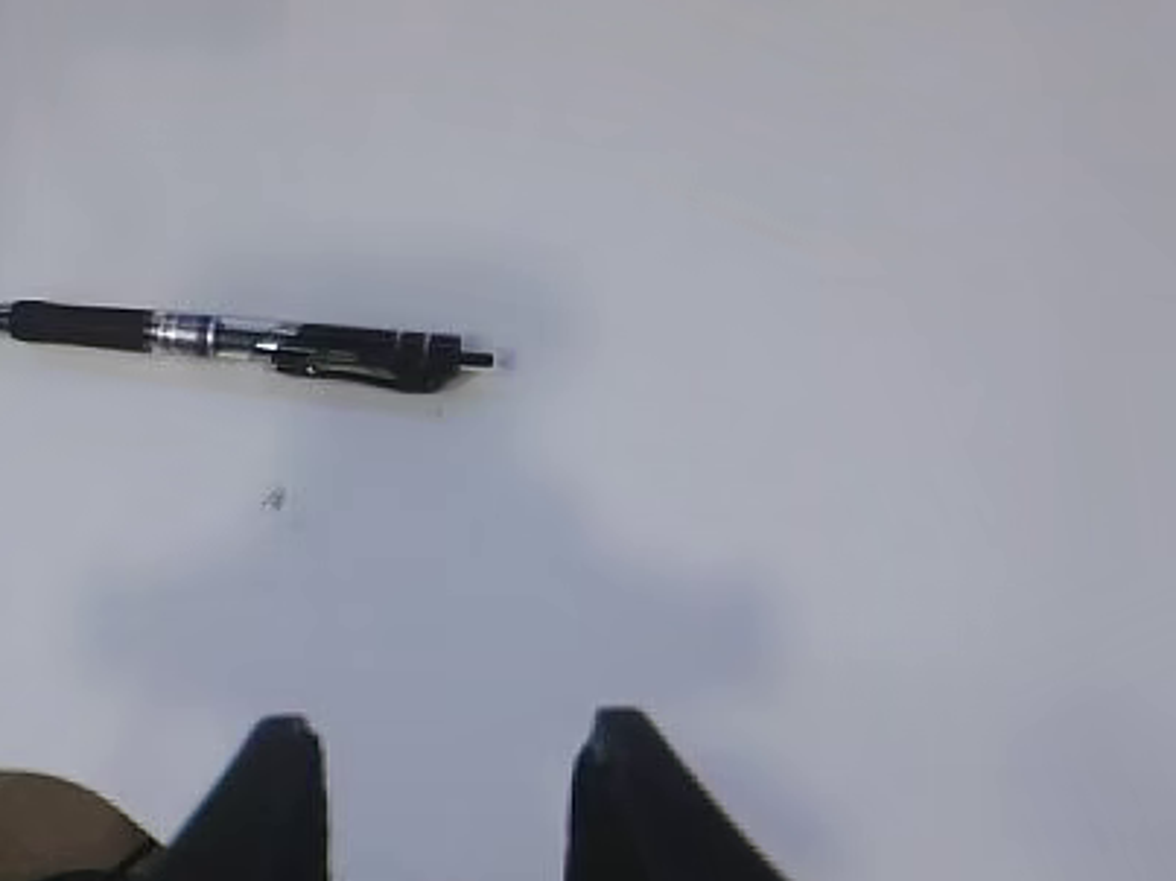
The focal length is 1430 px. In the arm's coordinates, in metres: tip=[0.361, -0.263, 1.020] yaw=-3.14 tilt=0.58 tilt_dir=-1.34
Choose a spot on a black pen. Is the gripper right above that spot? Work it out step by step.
Black pen: at (409, 363)
Spot straight below the gripper: (558, 684)
Offset right in the image ~ -0.037 m
Offset up in the image ~ 0.083 m
Image right, in the arm's axes = (cos(yaw), sin(yaw)) = (cos(-3.14), sin(-3.14)) = (-1.000, -0.002)
Image up, in the arm's axes = (-sin(yaw), cos(yaw)) = (0.002, -1.000)
Move = offset right * image right + offset up * image up = -0.037 * (-1.000, -0.002) + 0.083 * (0.002, -1.000) = (0.037, -0.083) m
Goal = tip + move = (0.361, -0.263) + (0.037, -0.083) = (0.398, -0.346) m
Length of the move = sqrt(0.037**2 + (-0.083)**2) = 0.091 m
Lined up (within 0.02 m)? 0.091 >= 0.02, so no
